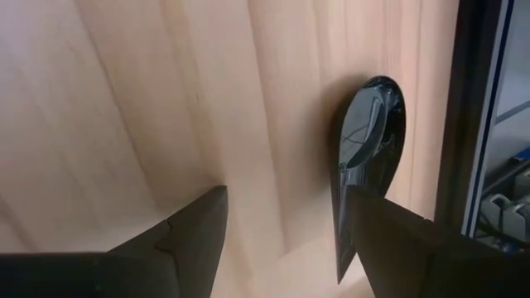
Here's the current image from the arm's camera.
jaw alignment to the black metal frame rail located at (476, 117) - Right by 12.1 cm; up by 1.8 cm
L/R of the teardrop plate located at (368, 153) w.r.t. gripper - Right
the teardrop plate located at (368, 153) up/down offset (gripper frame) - Up by 0.9 cm
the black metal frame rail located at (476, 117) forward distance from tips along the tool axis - 6.5 cm
